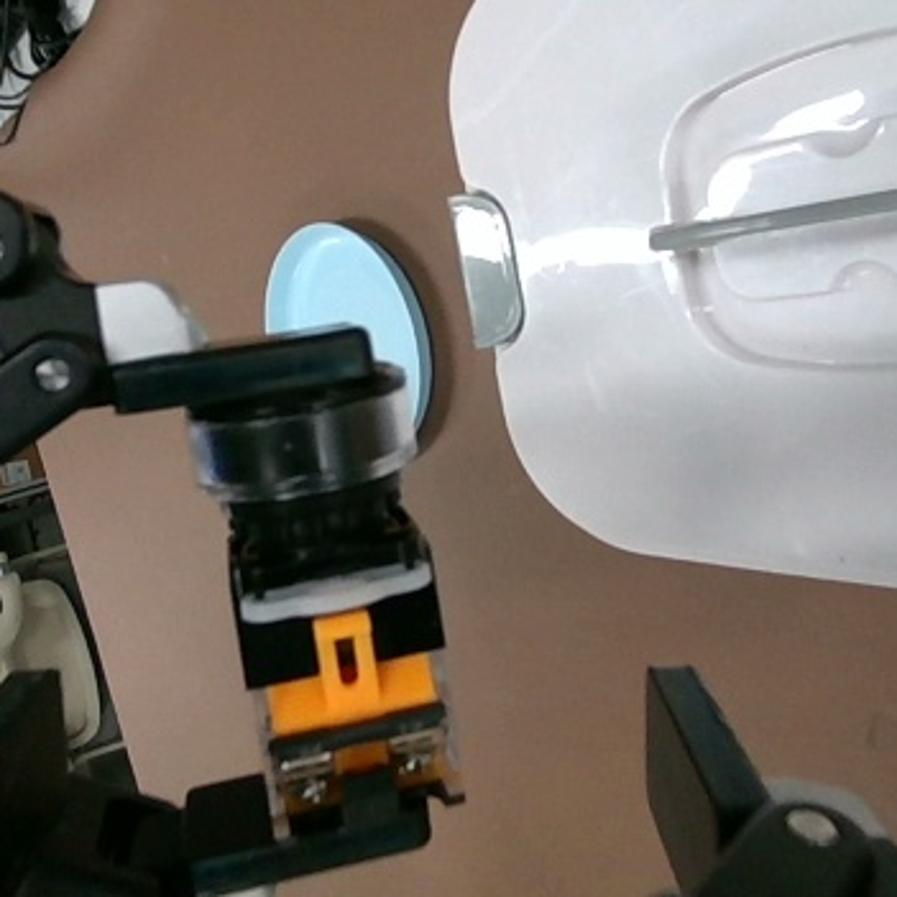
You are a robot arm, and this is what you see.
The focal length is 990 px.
Measure the gap from the fingertips to the orange switch near 348,688. A rough figure will do. Answer in a sentence. Answer: The orange switch near 348,688 lies roughly 0.04 m from the fingertips.
